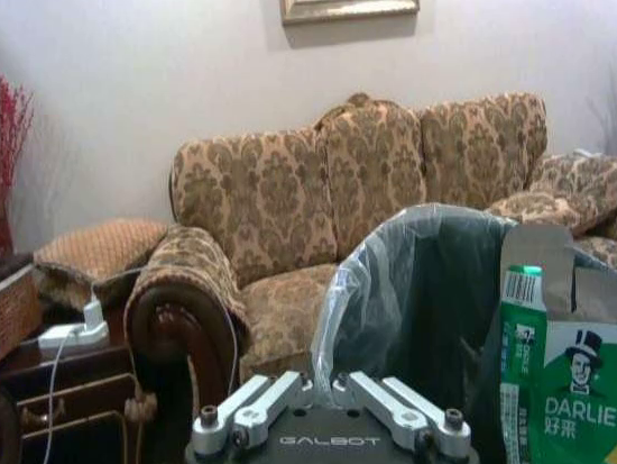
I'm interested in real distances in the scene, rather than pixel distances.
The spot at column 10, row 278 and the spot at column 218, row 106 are 110.2 centimeters apart.
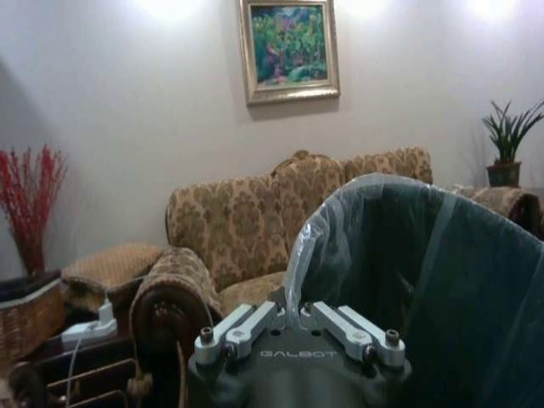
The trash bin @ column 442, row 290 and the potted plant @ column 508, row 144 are 298.7 centimeters apart.
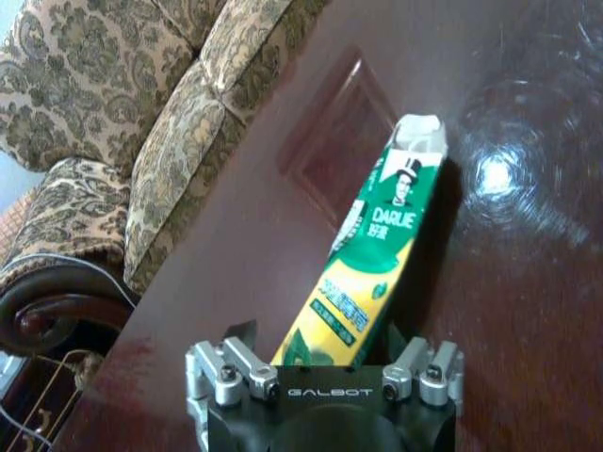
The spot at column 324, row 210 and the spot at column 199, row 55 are 119.8 centimeters apart.
